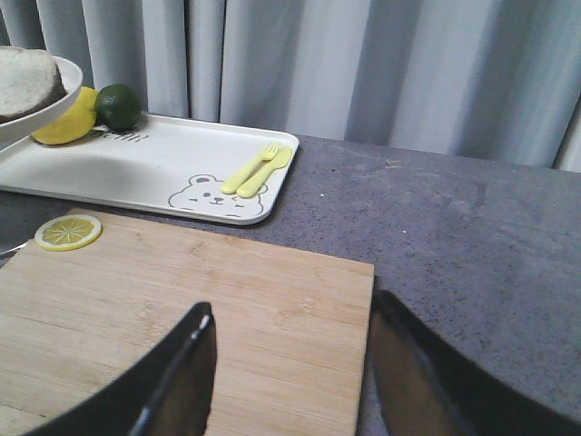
Query: Please estimate the fingertips' distance from the plate at pixel column 21, row 127. Answer in a sentence.
Result: Right now, the plate at pixel column 21, row 127 is 348mm from the gripper tips.
